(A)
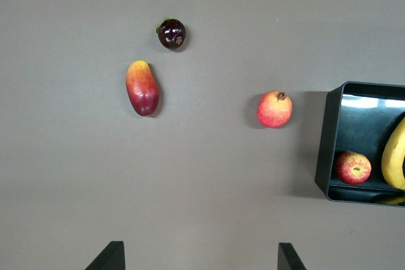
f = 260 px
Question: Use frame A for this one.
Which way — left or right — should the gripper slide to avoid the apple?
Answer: left

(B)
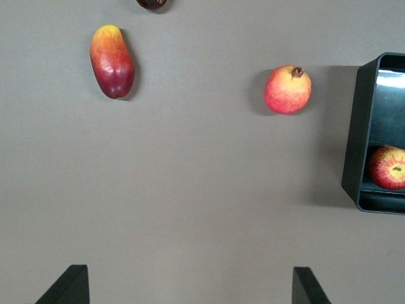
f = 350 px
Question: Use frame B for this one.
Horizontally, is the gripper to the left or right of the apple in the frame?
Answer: left

